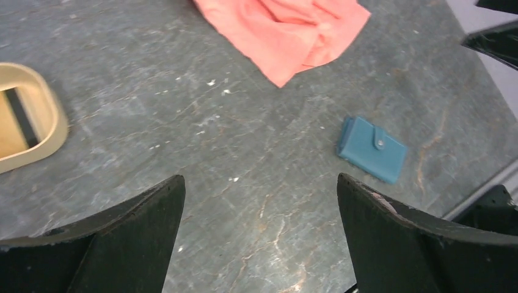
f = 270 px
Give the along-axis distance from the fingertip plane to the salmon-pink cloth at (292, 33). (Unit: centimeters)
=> 30.0 cm
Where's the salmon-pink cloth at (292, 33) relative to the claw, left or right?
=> right
